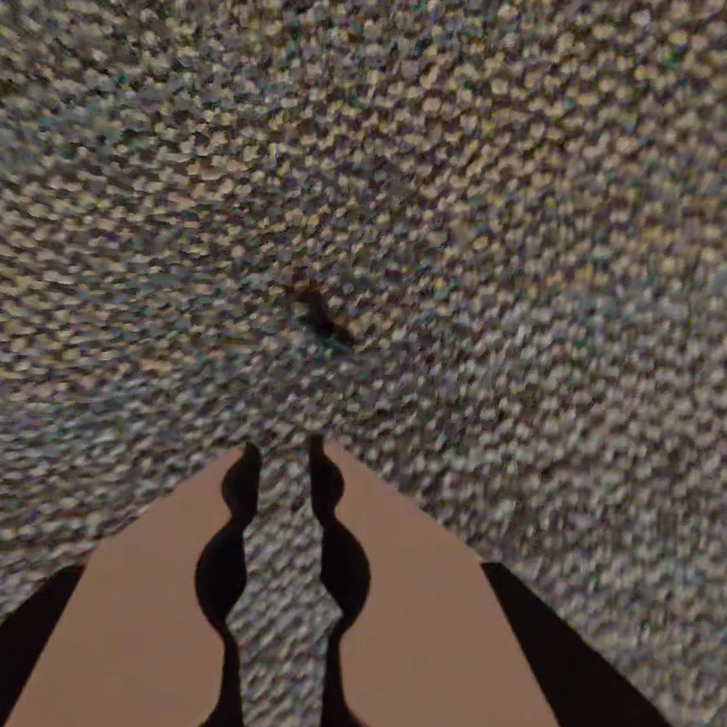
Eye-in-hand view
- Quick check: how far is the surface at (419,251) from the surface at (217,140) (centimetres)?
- approximately 7.9 cm
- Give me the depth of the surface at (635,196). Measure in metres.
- approximately 0.222 m
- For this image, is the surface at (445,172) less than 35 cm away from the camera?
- yes
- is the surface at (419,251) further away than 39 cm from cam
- no
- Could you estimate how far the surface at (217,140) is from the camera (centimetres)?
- approximately 22.6 cm
